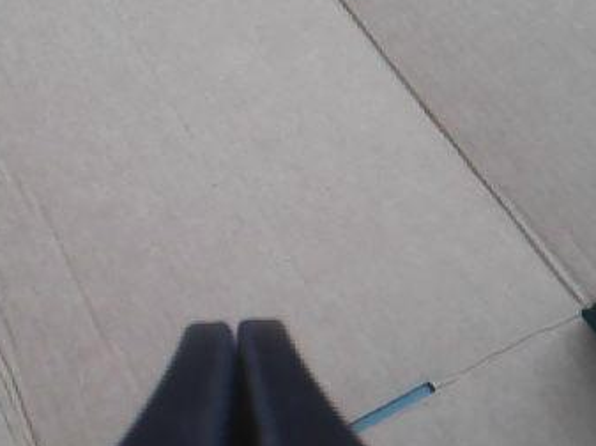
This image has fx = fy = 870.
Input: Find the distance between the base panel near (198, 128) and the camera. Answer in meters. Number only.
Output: 0.312
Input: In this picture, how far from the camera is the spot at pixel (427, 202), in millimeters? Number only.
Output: 309
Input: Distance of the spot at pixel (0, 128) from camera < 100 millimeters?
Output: No.
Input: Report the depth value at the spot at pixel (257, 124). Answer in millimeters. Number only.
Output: 316
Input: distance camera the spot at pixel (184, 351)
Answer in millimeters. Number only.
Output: 106
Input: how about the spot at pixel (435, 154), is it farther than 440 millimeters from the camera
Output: No.
